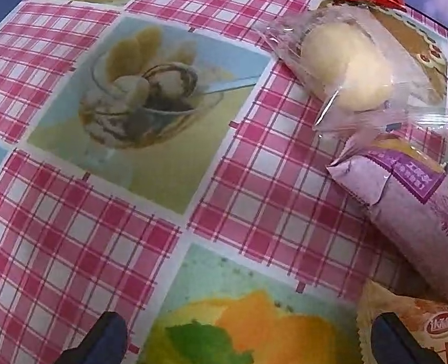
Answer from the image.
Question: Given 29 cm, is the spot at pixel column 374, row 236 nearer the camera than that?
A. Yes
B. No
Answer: A

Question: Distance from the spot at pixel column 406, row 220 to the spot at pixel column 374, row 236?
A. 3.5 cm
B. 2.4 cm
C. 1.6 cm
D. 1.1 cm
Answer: A

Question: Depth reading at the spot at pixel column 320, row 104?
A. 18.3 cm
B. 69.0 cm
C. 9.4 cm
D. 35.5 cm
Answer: A

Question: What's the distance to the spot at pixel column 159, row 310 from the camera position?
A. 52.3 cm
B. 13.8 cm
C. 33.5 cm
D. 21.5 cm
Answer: B

